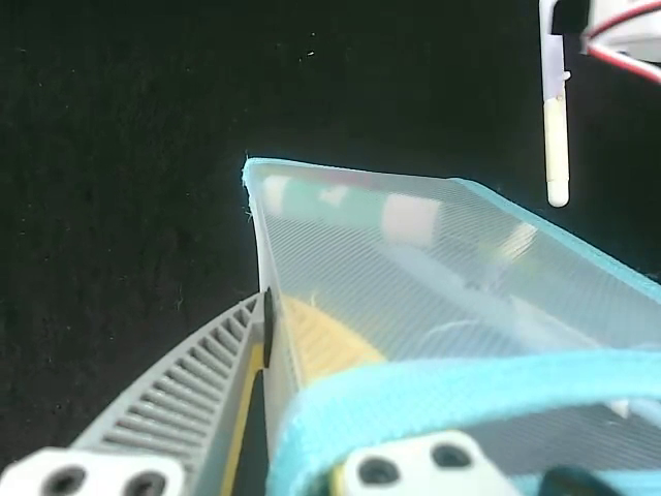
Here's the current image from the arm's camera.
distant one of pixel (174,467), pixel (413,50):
Pixel (413,50)
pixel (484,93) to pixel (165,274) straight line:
20 centimetres
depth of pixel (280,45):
26 centimetres
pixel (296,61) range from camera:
26 centimetres
